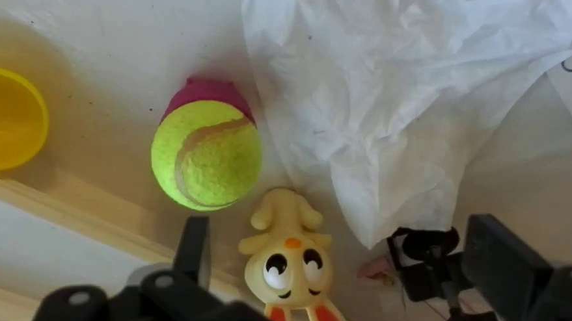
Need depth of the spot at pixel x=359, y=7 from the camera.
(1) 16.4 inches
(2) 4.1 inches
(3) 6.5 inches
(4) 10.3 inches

(4)

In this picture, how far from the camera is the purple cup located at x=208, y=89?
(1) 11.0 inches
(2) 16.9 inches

(1)

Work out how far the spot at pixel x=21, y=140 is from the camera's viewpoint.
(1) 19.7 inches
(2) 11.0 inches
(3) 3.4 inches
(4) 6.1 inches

(2)

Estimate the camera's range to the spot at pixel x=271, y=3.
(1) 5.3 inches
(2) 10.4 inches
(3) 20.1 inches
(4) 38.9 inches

(2)

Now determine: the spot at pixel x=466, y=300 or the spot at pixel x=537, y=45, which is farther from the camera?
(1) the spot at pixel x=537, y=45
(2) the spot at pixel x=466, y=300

(2)

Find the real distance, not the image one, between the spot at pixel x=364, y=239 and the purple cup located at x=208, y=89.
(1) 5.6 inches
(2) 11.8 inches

(1)

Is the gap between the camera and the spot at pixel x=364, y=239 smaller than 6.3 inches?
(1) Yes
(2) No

(2)

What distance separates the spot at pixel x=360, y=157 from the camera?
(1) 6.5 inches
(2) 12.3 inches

(2)

